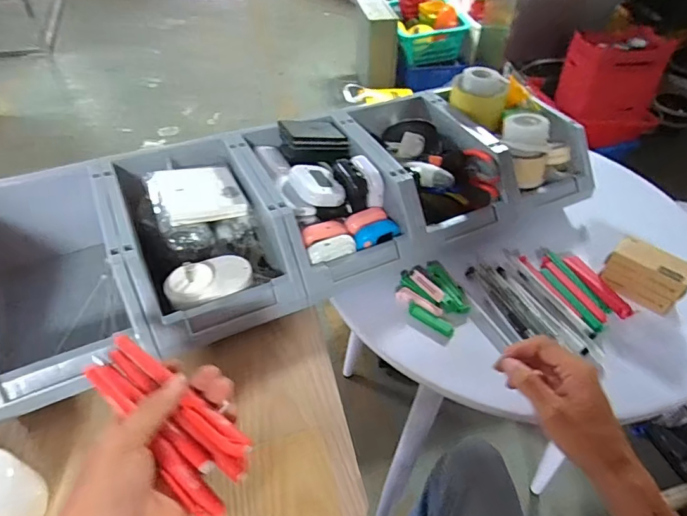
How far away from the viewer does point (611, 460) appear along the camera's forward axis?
344mm

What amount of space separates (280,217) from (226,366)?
168 mm

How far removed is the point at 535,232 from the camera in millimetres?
618

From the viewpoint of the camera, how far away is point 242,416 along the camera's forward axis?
1.441 ft

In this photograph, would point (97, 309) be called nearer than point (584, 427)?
No

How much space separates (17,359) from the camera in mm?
478

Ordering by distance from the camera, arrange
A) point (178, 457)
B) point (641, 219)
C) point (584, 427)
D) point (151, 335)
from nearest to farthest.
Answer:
point (178, 457)
point (584, 427)
point (151, 335)
point (641, 219)

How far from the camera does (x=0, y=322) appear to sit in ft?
1.673

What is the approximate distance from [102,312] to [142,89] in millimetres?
2249

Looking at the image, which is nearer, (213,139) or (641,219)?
(213,139)

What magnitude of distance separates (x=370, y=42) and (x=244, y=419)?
2.171 meters

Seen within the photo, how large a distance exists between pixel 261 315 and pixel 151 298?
108mm

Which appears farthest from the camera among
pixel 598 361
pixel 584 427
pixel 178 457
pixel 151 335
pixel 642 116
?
pixel 642 116

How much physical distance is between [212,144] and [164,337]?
0.874 ft

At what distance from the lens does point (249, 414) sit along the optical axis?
0.440m

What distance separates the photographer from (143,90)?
2.403 metres

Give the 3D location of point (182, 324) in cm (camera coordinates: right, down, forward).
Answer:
(-15.8, 6.5, 44.8)

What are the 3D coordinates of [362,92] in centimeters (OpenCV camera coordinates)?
(9.2, -77.6, 208.0)

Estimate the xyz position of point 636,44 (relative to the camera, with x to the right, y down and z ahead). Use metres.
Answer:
(1.183, -0.864, 1.733)

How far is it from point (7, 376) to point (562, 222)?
0.678 m

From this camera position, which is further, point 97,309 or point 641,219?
point 641,219

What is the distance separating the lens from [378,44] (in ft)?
7.262

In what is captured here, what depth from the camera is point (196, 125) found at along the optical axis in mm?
2177
